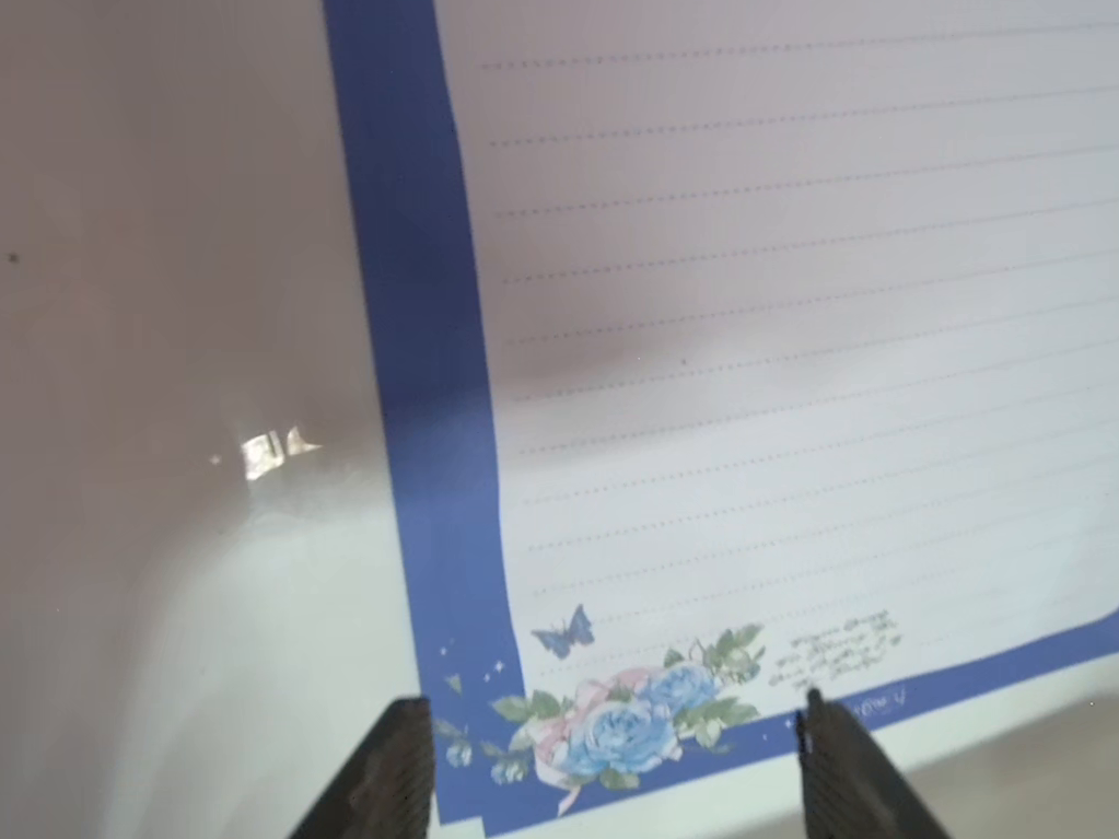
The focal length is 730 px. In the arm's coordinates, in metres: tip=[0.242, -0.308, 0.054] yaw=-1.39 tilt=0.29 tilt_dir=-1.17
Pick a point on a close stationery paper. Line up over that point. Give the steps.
Close stationery paper: pixel (850, 9)
Going straight down, the gripper lands at: (548, 542)
Error right in the picture ~ 0.046 m
Error up in the picture ~ 0.081 m
Picture right, in the arm's axes = (cos(yaw), sin(yaw)) = (cos(-1.39), sin(-1.39)) = (0.180, -0.984)
Picture up, in the arm's axes = (-sin(yaw), cos(yaw)) = (0.984, 0.180)
Move = error right * picture right + error up * picture up = 0.046 * (0.180, -0.984) + 0.081 * (0.984, 0.180) = (0.088, -0.031) m
New position = tip + move = (0.242, -0.308) + (0.088, -0.031) = (0.330, -0.339) m
Distance to move = sqrt(0.088**2 + (-0.031)**2) = 0.093 m
Already lined up (within 0.02 m)? 0.093 >= 0.02, so no
